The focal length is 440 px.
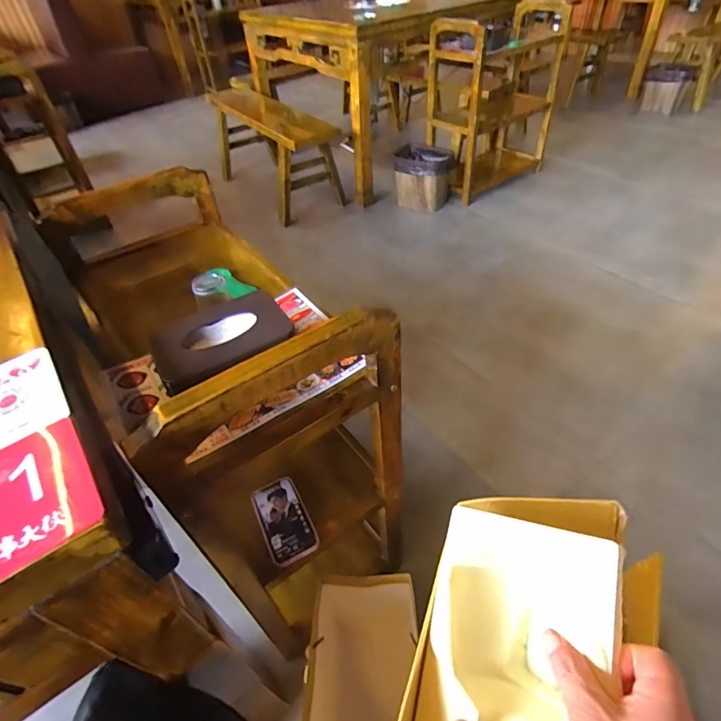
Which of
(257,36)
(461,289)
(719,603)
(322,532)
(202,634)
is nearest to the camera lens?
(202,634)

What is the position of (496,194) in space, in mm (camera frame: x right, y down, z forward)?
(641, -785, 2083)

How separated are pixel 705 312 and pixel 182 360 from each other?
1605mm

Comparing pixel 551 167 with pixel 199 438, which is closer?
pixel 199 438

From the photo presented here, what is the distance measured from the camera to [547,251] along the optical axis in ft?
5.782

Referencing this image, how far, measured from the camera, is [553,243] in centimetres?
179.7

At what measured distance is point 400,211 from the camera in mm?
1997

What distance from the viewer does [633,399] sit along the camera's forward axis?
120.2cm

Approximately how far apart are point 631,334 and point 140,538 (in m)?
1.489

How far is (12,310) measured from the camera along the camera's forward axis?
470mm

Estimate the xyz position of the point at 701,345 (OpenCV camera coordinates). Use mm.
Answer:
(1017, -46, 1317)

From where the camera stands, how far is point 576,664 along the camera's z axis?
0.278m

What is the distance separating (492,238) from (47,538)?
184.1 cm

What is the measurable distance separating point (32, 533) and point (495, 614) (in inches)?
14.15

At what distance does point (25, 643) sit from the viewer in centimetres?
33.2

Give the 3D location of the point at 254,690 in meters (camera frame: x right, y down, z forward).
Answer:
(-0.159, 0.494, 0.660)

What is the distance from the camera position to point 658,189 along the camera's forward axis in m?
1.917

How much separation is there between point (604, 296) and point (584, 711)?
5.096 feet

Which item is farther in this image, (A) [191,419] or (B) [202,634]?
(B) [202,634]

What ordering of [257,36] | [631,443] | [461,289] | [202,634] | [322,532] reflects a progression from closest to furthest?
[202,634] → [322,532] → [631,443] → [461,289] → [257,36]

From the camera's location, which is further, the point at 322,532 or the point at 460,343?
the point at 460,343

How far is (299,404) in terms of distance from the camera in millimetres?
527

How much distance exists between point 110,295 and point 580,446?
3.549 ft
